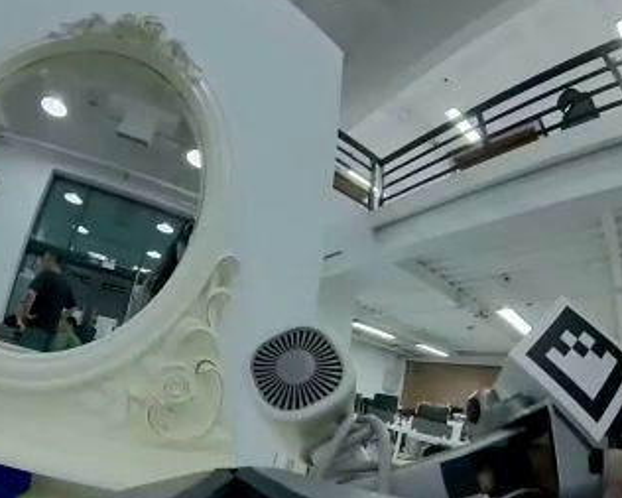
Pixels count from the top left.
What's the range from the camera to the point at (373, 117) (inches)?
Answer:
About 191.3 in.
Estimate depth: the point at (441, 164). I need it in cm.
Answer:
About 334.4 cm.
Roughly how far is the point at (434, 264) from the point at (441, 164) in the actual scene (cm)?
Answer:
About 113.2 cm.
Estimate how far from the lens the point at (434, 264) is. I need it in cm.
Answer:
About 365.7 cm.
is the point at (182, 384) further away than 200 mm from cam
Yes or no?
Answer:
Yes.
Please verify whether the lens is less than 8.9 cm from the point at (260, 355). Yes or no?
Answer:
No.
